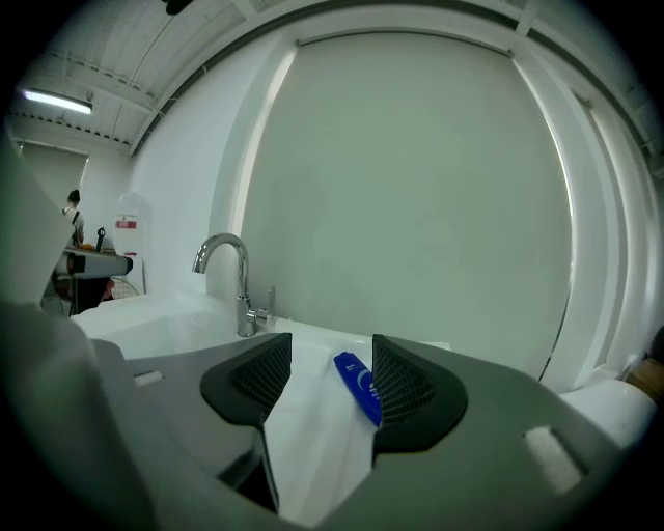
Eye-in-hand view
Question: Between the spot at pixel <237, 243> and the spot at pixel <302, 223>, how far is it?
1) 16 cm
2) 26 cm
3) 42 cm
Answer: 2

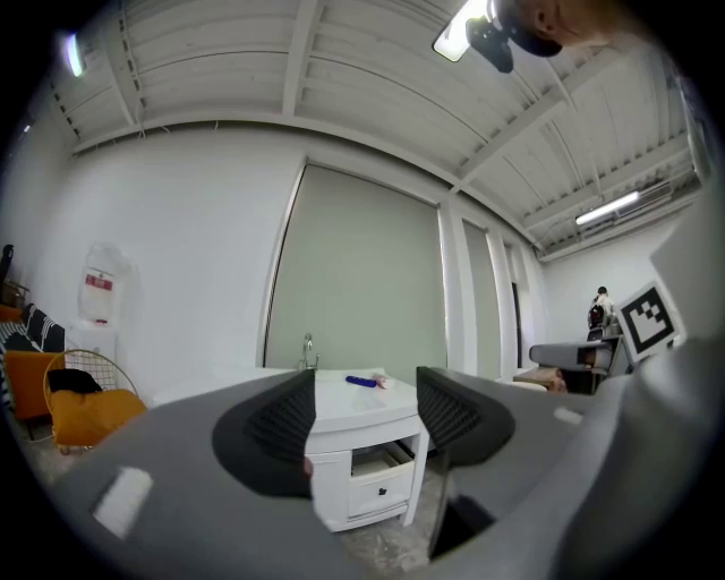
Question: Between the spot at pixel <408, 221> and the spot at pixel <370, 224>, how far is it?
1) 65 cm
2) 29 cm
3) 43 cm
4) 19 cm
Answer: 3

